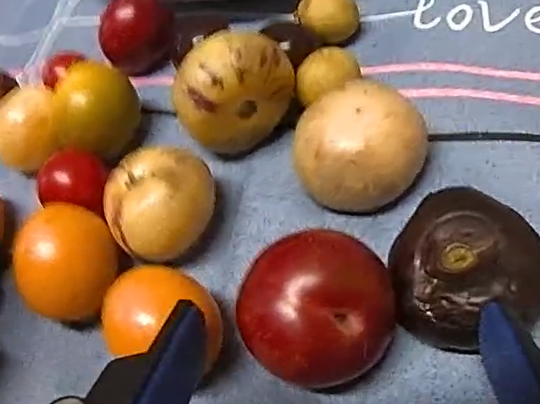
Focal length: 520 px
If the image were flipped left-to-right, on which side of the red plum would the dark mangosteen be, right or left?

Left.

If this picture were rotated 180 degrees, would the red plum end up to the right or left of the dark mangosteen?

Right.

